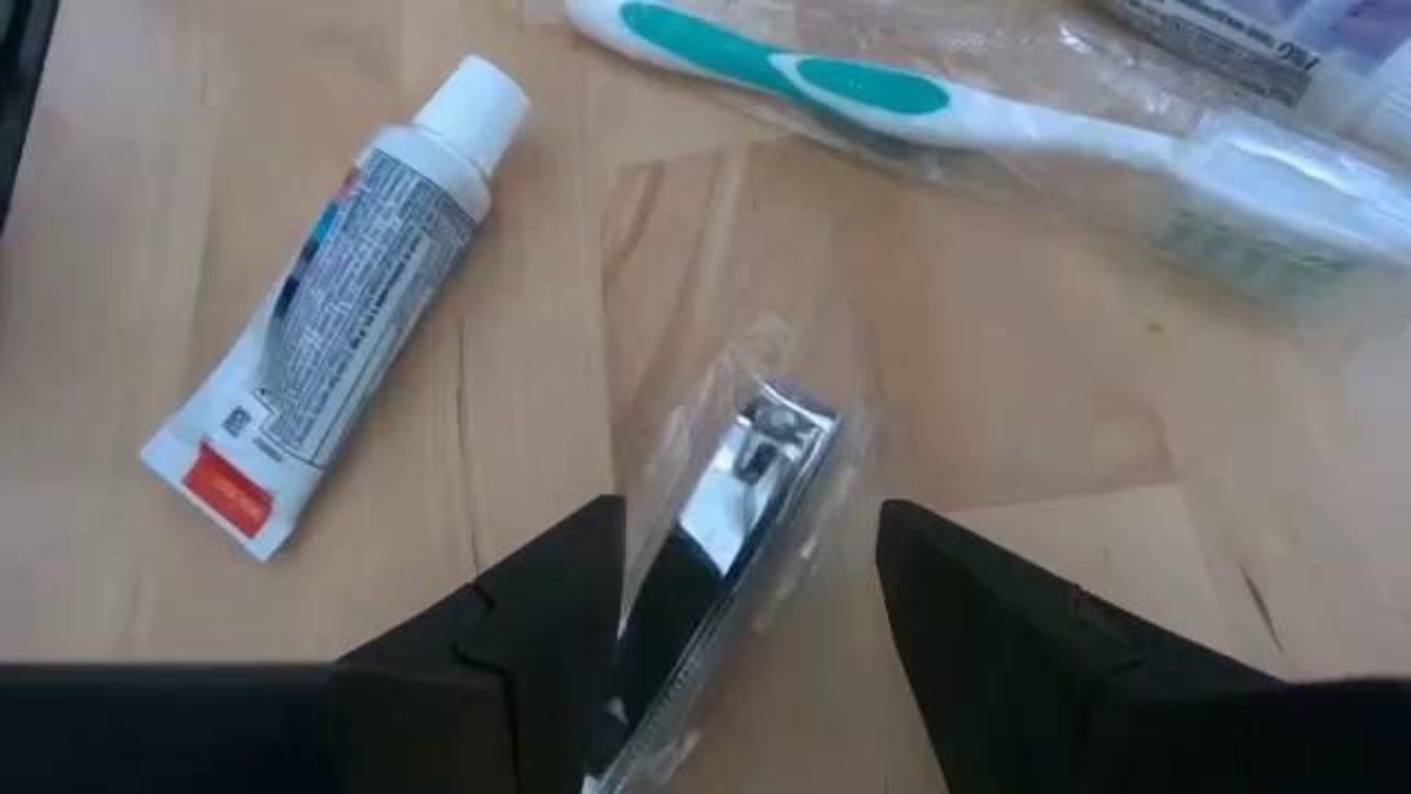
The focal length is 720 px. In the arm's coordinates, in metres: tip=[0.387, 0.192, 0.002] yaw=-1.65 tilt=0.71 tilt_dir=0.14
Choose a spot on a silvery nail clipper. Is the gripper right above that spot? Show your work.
Silvery nail clipper: at (739, 475)
Spot straight below the gripper: (772, 529)
Error right in the image ≈ -0.006 m
Error up in the image ≈ 0.009 m
Image right, in the arm's axes = (cos(yaw), sin(yaw)) = (cos(-1.65), sin(-1.65)) = (-0.079, -0.997)
Image up, in the arm's axes = (-sin(yaw), cos(yaw)) = (0.997, -0.079)
Move = error right * image right + error up * image up = -0.006 * (-0.079, -0.997) + 0.009 * (0.997, -0.079) = (0.009, 0.005) m
New position = tip + move = (0.387, 0.192) + (0.009, 0.005) = (0.396, 0.197) m
Length of the move = sqrt(0.009^2 + 0.005^2) = 0.010 m
Lined up (within 0.02 m)? 0.010 < 0.02, so yes
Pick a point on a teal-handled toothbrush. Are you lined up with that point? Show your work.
Teal-handled toothbrush: at (882, 100)
Spot straight below the gripper: (772, 529)
Error right in the image ≈ 0.023 m
Error up in the image ≈ 0.077 m
Image right, in the arm's axes = (cos(yaw), sin(yaw)) = (cos(-1.65), sin(-1.65)) = (-0.079, -0.997)
Image up, in the arm's axes = (-sin(yaw), cos(yaw)) = (0.997, -0.079)
Move = error right * image right + error up * image up = 0.023 * (-0.079, -0.997) + 0.077 * (0.997, -0.079) = (0.075, -0.029) m
New position = tip + move = (0.387, 0.192) + (0.075, -0.029) = (0.462, 0.163) m
Length of the move = sqrt(0.075^2 + (-0.029)^2) = 0.080 m
Lined up (within 0.02 m)? 0.080 >= 0.02, so no
